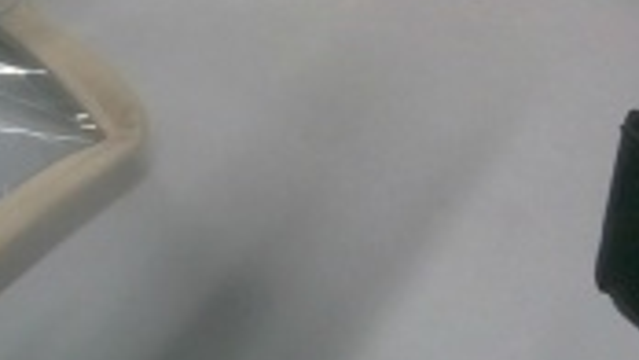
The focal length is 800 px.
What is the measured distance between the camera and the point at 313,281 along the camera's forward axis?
0.576 feet

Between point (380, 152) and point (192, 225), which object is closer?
point (192, 225)

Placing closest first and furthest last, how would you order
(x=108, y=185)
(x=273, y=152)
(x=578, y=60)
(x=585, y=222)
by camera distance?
1. (x=108, y=185)
2. (x=273, y=152)
3. (x=585, y=222)
4. (x=578, y=60)

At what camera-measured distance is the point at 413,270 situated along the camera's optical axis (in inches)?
7.38

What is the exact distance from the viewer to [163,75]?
0.196m

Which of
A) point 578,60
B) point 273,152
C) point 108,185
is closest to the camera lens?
point 108,185

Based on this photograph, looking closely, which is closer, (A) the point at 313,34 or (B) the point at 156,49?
(B) the point at 156,49

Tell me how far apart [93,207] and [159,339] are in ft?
0.105

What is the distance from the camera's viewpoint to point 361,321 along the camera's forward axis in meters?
0.174

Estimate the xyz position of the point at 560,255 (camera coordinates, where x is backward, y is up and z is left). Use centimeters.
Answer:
(-20.7, -1.7, -5.5)

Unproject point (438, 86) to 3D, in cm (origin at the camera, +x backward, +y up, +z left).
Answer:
(-23.1, 2.6, -3.2)

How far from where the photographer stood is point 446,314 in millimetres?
183

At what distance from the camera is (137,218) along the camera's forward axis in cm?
16.9

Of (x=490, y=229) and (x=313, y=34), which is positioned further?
(x=313, y=34)

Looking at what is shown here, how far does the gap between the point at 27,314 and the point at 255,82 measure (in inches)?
3.44

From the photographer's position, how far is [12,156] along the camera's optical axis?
162 mm

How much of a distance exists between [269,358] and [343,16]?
0.369 feet

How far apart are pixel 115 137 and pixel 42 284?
0.120 ft

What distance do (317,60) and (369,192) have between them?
0.044 metres

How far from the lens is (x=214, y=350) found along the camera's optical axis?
0.515ft

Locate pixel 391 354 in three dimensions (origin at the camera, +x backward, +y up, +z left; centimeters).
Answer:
(-17.2, -3.5, -1.3)

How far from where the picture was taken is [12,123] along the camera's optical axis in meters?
0.166

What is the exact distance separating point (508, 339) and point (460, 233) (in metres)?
0.026
